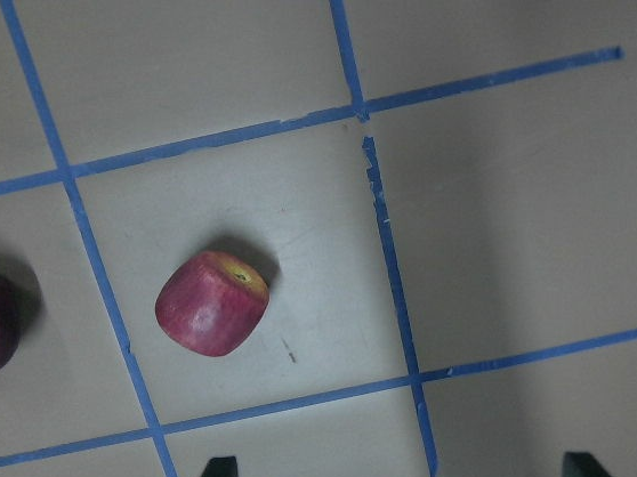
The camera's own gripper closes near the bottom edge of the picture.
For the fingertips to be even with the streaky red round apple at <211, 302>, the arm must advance 23.7 cm.
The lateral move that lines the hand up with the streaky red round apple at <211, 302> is 12.0 cm left.
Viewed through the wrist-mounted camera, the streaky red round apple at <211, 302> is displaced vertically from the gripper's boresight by 1.2 cm up.
